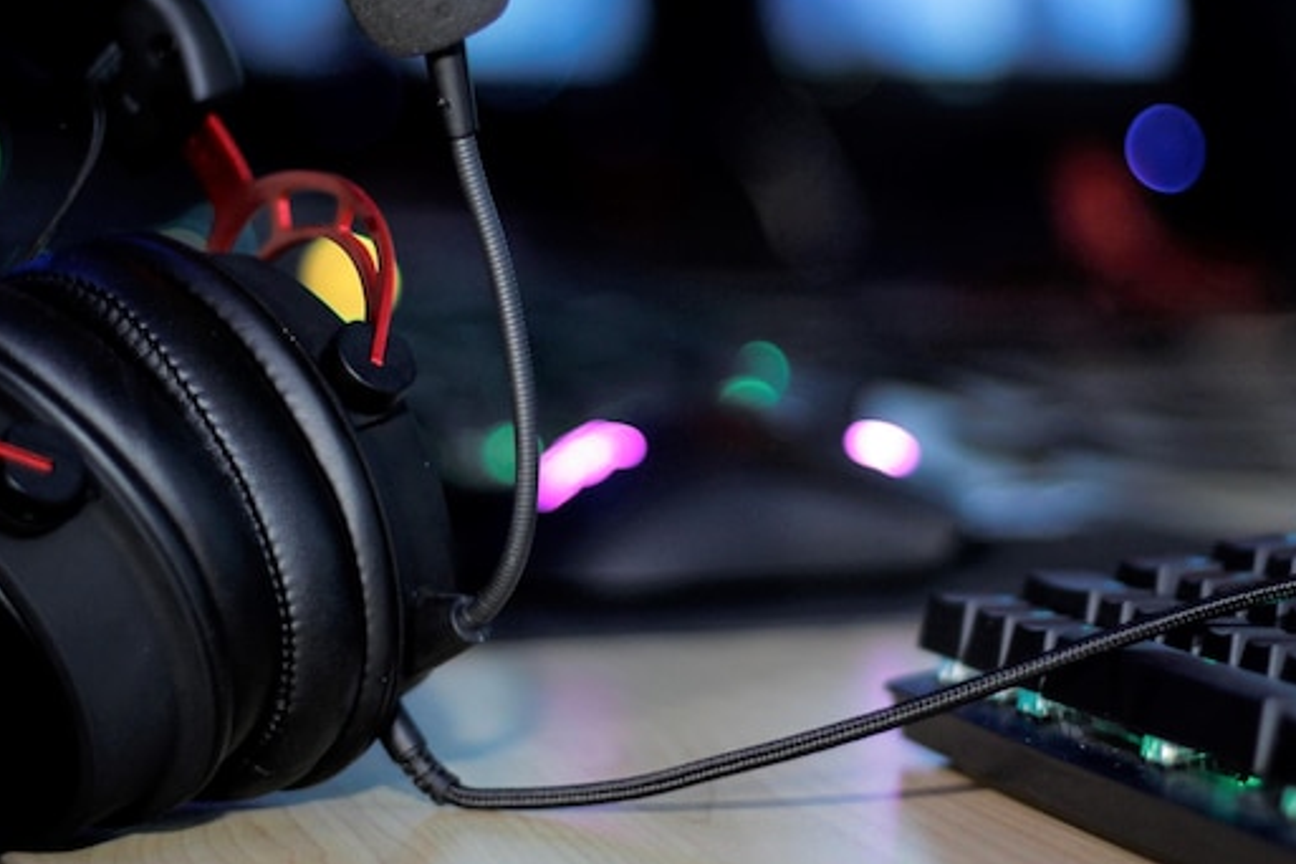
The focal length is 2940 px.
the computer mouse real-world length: 4 inches
